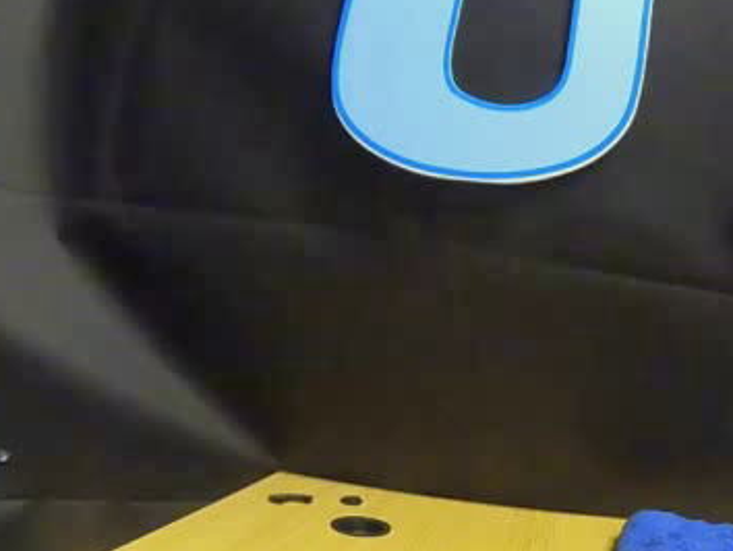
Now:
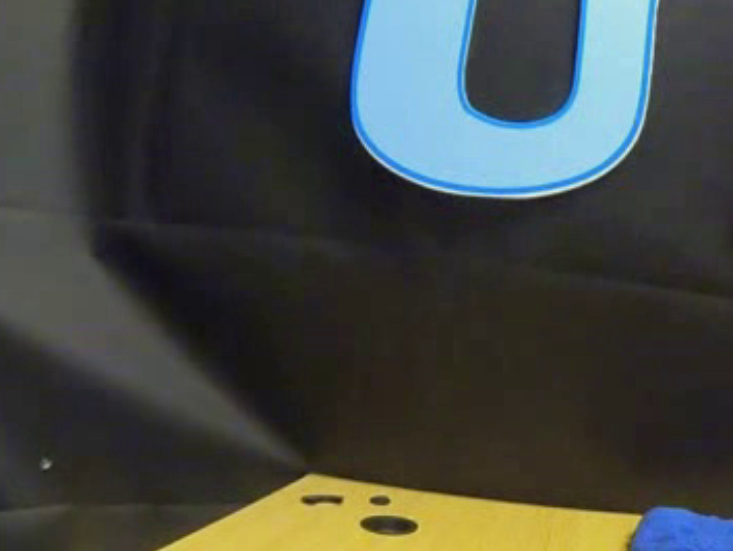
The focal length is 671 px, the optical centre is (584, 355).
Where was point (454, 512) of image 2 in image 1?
[428, 514]
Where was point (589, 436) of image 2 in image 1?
[571, 434]
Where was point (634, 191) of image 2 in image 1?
[625, 179]
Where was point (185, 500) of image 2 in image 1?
[148, 496]
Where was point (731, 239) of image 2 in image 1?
[725, 231]
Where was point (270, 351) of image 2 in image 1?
[239, 340]
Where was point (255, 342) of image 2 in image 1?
[224, 331]
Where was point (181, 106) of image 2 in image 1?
[157, 83]
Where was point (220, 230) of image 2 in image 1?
[191, 213]
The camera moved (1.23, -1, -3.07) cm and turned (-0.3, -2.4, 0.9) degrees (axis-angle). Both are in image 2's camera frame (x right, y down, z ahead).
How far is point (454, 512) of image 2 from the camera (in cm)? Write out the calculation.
In image 1: (428, 514)
Lens distortion: too large to triangulate
Depth ≈ 69.9 cm
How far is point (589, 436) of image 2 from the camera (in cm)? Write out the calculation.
In image 1: (571, 434)
Lens distortion: too large to triangulate
Depth ≈ 72.7 cm
